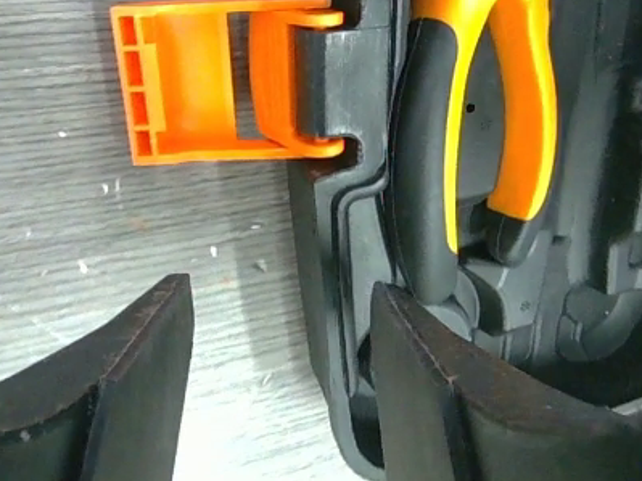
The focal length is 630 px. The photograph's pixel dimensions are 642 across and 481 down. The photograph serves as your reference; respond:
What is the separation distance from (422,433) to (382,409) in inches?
1.30

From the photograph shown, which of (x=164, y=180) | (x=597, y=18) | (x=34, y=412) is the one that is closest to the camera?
(x=34, y=412)

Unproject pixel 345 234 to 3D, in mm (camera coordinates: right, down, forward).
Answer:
(5, -2, 147)

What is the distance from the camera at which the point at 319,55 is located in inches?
5.04

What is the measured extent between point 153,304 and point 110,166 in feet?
0.16

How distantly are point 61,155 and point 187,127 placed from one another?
0.100 ft

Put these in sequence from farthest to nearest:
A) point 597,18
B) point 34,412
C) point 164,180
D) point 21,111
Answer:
point 597,18
point 164,180
point 21,111
point 34,412

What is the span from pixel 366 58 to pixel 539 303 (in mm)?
130

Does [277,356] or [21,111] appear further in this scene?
[277,356]

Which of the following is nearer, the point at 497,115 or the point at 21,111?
the point at 21,111

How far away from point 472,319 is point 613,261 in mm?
54

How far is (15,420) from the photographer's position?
6.5 cm

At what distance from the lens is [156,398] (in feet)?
0.32

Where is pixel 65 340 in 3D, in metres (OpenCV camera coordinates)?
(-0.068, 0.027, 0.166)

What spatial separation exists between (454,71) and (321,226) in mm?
45

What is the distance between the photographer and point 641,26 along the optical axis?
0.19 metres

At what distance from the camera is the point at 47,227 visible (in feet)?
0.50

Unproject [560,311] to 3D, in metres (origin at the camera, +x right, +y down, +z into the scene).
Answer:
(0.086, 0.025, 0.231)

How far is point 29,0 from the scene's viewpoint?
130 millimetres

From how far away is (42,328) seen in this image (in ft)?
0.53

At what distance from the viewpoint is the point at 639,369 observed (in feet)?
0.76

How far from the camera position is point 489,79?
0.530 feet
